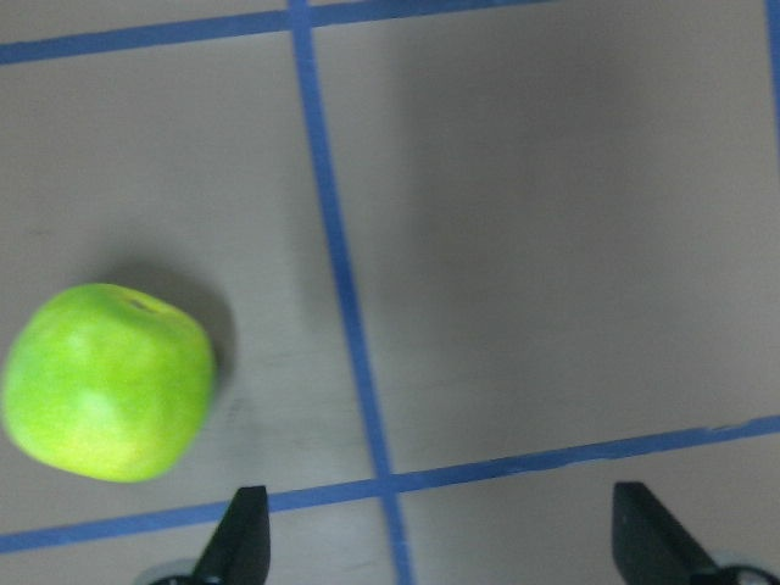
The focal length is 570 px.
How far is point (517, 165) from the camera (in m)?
0.287
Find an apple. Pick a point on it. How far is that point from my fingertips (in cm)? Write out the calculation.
Where the fingertips would meet: at (437, 497), depth ≈ 16.0 cm
Apple: at (110, 372), depth ≈ 21.6 cm
Forward = object depth - fingertip depth = 21.6 - 16.0 = 5.6 cm
Right of the fingertips ≈ -12.1 cm
Down from the fingertips ≈ -2.8 cm
Straight-line distance = √(forward² + right² + down²) = √(5.6² + (-12.1)² + (-2.8)²) = 13.6 cm
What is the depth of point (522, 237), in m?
0.290
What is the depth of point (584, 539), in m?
0.306
